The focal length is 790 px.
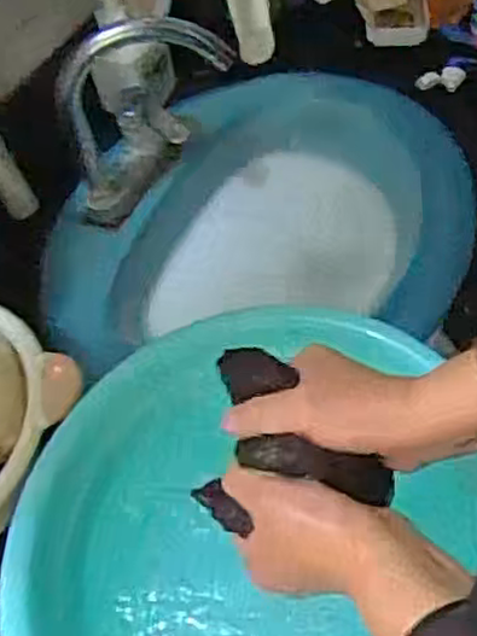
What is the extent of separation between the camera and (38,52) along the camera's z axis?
86.5 cm

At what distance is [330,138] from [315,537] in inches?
23.30

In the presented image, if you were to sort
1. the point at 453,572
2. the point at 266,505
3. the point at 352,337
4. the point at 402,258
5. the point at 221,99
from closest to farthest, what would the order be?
the point at 453,572
the point at 266,505
the point at 352,337
the point at 402,258
the point at 221,99

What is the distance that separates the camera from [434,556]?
41.0 centimetres

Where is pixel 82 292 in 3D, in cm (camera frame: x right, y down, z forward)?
(-15.6, -2.9, 83.6)

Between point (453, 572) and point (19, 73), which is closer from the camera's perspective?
point (453, 572)

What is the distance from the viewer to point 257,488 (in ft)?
1.495

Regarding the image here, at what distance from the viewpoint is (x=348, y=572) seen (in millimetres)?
412

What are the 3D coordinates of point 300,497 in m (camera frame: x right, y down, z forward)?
(0.034, 0.094, 0.440)

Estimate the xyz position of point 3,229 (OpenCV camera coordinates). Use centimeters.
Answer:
(-23.1, -9.0, 81.5)

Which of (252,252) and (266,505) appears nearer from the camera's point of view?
(266,505)

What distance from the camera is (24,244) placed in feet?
2.719

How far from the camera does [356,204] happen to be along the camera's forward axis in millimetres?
884

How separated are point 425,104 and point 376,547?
0.615 m

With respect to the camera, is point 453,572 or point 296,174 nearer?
point 453,572

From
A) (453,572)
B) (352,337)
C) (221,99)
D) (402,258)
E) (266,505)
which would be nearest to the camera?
(453,572)

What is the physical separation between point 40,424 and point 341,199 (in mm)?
418

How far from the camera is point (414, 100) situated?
35.01 inches

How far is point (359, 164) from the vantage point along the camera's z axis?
35.38 inches

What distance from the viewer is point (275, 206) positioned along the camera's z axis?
2.947 feet

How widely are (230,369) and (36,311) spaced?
39.0cm

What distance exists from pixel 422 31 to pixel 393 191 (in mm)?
229

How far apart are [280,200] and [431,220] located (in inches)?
6.86
